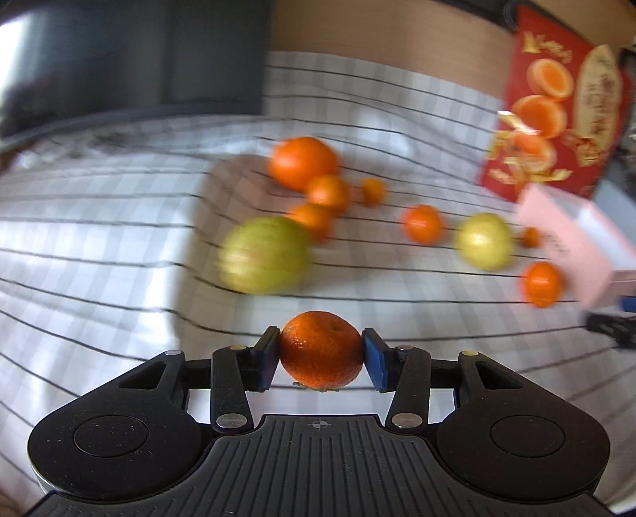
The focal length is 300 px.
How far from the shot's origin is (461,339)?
21.8 cm

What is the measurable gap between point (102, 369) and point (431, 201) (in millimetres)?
413

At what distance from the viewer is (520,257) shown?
0.316 metres

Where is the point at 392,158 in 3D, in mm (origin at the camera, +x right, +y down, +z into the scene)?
(106, -150, 399)

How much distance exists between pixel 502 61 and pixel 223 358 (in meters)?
0.585

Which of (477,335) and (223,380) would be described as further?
(477,335)

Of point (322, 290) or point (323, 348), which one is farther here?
point (322, 290)

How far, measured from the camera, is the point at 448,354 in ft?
0.681

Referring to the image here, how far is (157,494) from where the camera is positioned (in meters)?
0.035

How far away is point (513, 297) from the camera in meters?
0.261

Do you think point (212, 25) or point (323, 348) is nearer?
point (323, 348)

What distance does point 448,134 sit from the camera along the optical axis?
1.488ft

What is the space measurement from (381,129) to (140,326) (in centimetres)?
38.8

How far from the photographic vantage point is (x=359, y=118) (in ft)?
1.285

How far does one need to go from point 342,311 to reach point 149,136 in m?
0.403

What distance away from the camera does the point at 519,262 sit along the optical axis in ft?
1.009

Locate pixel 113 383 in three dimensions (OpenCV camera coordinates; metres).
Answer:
(-0.059, 0.034, 0.065)

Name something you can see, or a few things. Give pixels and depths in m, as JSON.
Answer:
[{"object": "larger pear-like fruit", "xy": [264, 255], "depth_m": 0.198}, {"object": "pink box", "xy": [572, 247], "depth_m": 0.254}, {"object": "checked cloth", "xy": [99, 247], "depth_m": 0.218}, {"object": "small mandarin", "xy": [320, 349], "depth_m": 0.125}, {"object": "yellow-green fruit", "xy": [483, 241], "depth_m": 0.257}]
